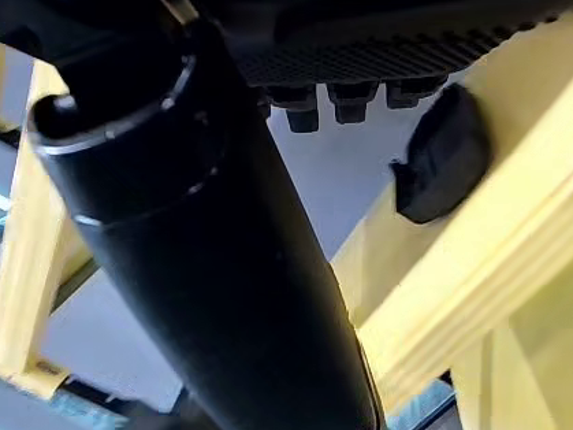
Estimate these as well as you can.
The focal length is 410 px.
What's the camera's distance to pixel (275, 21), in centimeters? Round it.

5 cm

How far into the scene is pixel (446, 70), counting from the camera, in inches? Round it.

3 in

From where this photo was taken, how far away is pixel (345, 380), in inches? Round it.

3 in

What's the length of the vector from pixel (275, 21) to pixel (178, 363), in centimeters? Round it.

5 cm

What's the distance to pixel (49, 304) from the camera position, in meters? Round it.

0.39 m

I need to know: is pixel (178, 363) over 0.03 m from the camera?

yes

